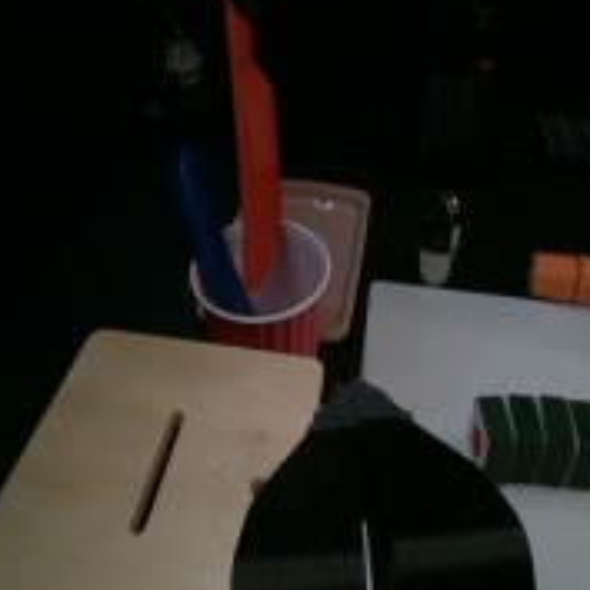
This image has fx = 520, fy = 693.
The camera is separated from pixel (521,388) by 42.4 centimeters.
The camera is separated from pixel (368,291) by 51.7 centimeters.
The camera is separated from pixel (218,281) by 36.4 centimeters.
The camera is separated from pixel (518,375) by 43.3 centimeters.
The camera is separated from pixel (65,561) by 21.9 centimeters.
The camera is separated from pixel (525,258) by 54.9 centimeters.
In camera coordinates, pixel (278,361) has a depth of 28.6 centimeters.
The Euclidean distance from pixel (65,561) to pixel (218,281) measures 17.6 centimeters.
